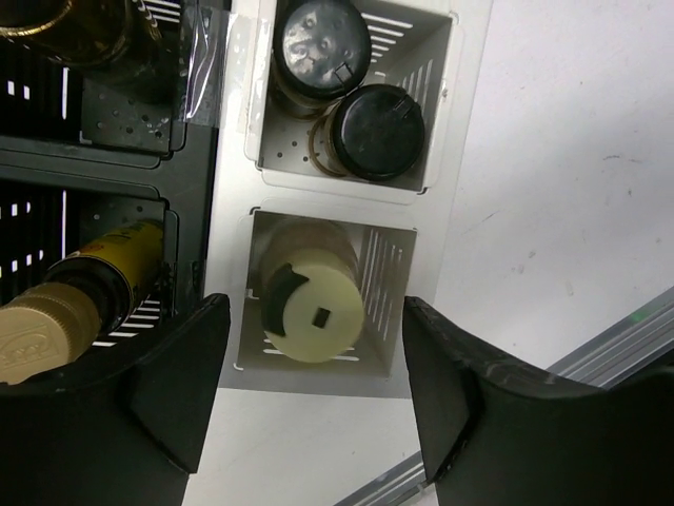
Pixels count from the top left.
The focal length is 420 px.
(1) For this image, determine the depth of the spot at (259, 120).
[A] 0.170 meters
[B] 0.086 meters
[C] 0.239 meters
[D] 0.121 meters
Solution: [A] 0.170 meters
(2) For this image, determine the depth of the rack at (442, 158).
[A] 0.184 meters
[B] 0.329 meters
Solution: [A] 0.184 meters
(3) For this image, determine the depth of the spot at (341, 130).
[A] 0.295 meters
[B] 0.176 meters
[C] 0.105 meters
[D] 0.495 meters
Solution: [B] 0.176 meters
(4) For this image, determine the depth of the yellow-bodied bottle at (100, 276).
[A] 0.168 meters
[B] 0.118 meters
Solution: [A] 0.168 meters
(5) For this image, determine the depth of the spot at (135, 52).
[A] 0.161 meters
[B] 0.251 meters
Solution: [A] 0.161 meters
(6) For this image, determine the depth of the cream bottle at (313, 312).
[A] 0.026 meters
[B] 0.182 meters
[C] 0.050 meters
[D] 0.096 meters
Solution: [B] 0.182 meters
